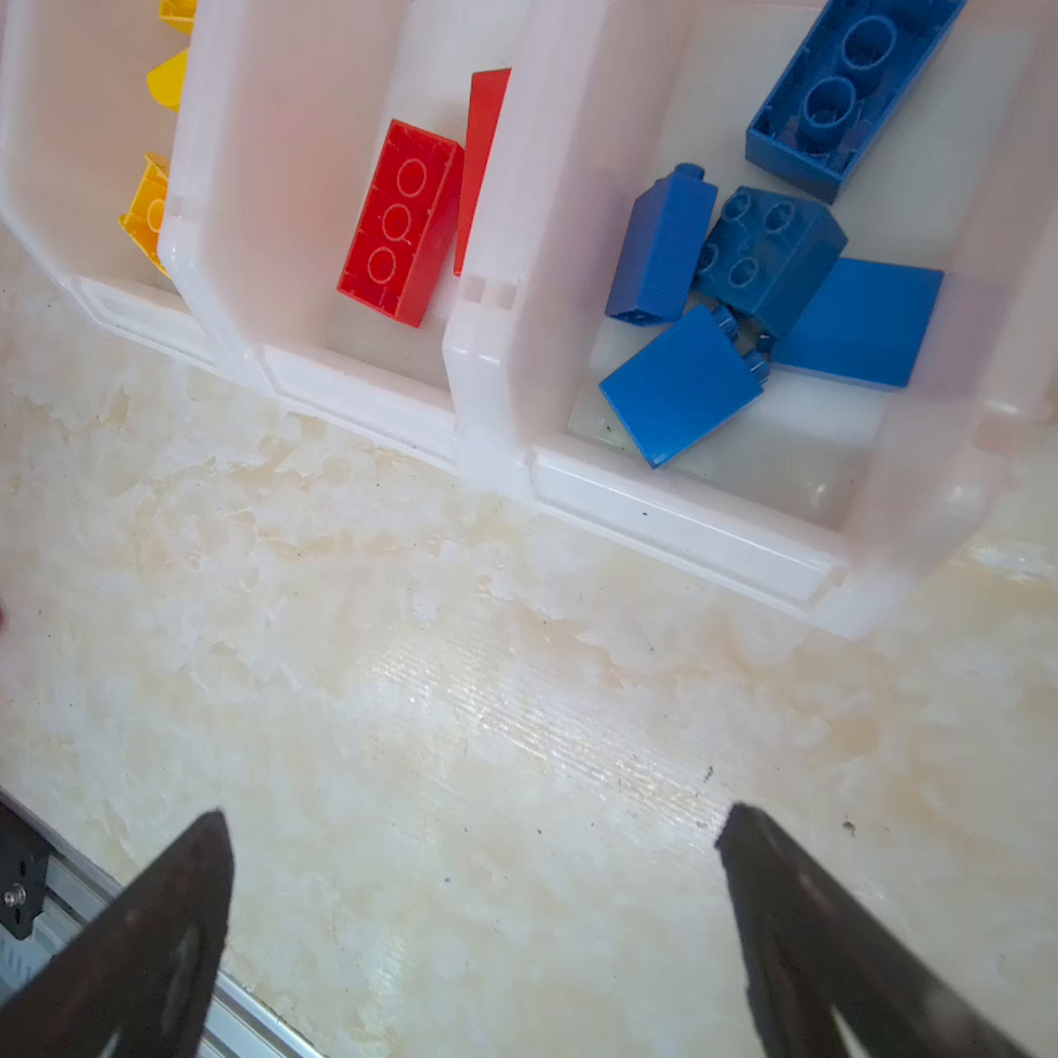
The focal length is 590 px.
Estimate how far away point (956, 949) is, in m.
0.19
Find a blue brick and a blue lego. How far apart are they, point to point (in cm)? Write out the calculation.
Blue brick: at (683, 387), depth ≈ 18.3 cm
Blue lego: at (871, 41), depth ≈ 16.9 cm
Offset in the image plane ≈ 10.2 cm
Depth offset = 18.3 - 16.9 = 1.4 cm
Straight-line distance = sqrt(offset in the image plane^2 + depth offset^2) = sqrt(10.2^2 + 1.4^2) = 10.3 cm
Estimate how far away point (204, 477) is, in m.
0.32
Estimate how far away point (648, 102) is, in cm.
18.9
